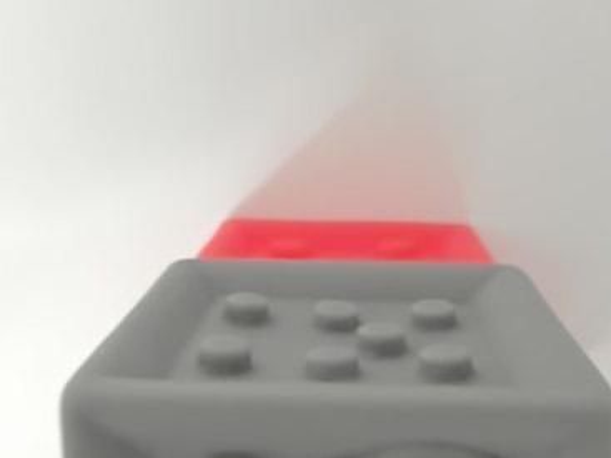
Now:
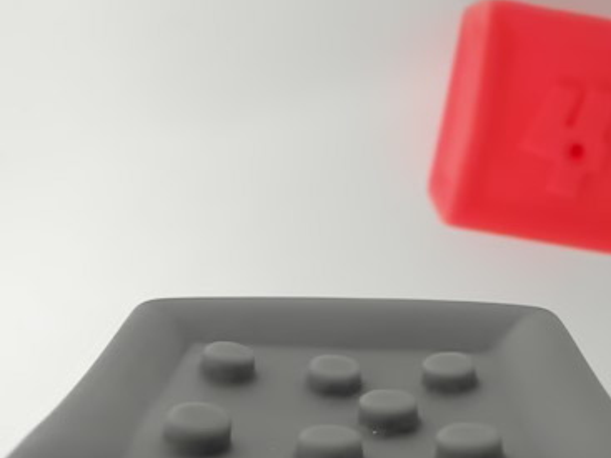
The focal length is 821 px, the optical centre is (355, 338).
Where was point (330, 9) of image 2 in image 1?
[47, 238]
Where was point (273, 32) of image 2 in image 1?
out of view
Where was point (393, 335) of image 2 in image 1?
moved
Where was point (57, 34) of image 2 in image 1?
out of view
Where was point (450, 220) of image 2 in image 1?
out of view
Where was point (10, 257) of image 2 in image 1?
out of view
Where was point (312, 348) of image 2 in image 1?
moved
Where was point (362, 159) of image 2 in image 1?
hidden
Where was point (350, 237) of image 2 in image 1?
out of view
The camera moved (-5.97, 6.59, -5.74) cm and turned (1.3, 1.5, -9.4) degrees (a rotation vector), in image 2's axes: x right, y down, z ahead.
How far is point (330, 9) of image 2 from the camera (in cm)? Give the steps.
Match in image 1: (47, 238)
Lens distortion: small
Without the rotation = (47, 238) rotated by (-1.3, -1.5, 9.4) degrees = (43, 205)
Disparity in x = 43 − 330 = -287 px
Pixels from centre = 43 − 355 = -312 px
Depth = (focal length × move right − pixels from centre × move ahead) ÷ disparity = (821 × (-5.97) − (-312) × (-5.74)) ÷ (-287) = (-4901.37 − 1790.88) ÷ (-287) = -6692.25 ÷ (-287) = 23.3 cm
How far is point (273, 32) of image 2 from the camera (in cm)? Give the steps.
Match in image 1: out of view, so can't triangulate
Depth by eye ≈ 23.7 cm
